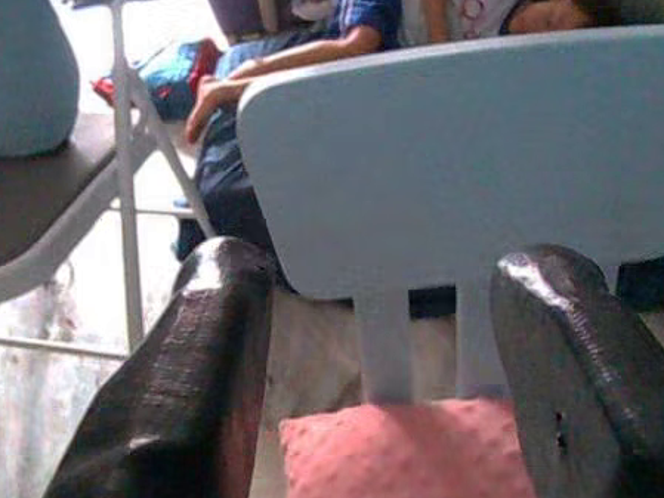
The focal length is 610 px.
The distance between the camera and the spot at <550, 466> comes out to 3.1 in.
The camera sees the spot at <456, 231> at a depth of 17.5 in.
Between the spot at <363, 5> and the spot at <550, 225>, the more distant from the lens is the spot at <363, 5>.
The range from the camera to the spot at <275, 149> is 15.9 in.
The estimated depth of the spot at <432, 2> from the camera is 42.6 in.
